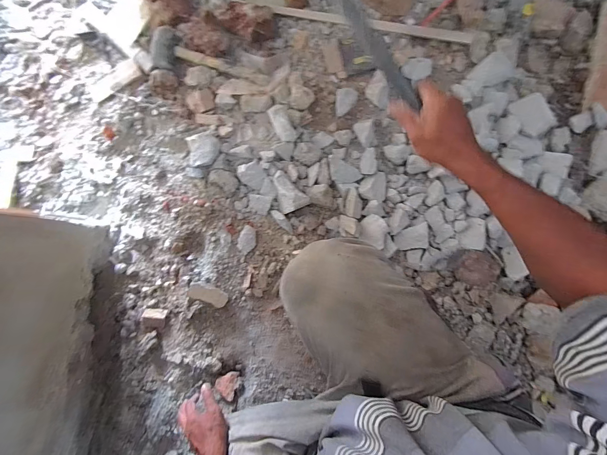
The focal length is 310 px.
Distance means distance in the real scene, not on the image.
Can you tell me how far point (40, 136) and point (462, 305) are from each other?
3.814 ft

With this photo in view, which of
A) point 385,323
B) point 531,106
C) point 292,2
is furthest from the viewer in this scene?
point 292,2

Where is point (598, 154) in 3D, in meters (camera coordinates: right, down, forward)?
(0.633, -0.156, 0.665)

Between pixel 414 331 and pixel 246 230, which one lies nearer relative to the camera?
pixel 414 331

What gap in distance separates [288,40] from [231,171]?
35.7 centimetres

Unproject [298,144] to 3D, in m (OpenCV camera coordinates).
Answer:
(-0.012, -0.201, 0.753)

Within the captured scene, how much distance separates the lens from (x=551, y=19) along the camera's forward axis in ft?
2.29

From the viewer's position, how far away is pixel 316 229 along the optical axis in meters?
0.74

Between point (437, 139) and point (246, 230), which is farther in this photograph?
point (246, 230)

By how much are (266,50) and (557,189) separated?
74.5cm

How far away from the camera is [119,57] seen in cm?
81.8

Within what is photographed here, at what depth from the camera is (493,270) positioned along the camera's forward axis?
0.67 meters

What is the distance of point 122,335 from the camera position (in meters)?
0.77

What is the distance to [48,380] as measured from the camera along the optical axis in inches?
25.37

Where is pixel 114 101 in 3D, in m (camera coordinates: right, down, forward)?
(-0.492, -0.327, 0.806)

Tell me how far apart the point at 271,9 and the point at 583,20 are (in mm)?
710

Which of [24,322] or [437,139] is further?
[24,322]

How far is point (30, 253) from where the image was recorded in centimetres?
59.2

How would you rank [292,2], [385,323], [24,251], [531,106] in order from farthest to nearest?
[292,2]
[531,106]
[24,251]
[385,323]

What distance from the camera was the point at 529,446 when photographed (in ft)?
0.70

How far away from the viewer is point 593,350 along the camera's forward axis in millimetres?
257

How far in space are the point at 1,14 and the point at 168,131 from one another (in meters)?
0.60

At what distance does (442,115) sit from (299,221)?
0.42 meters
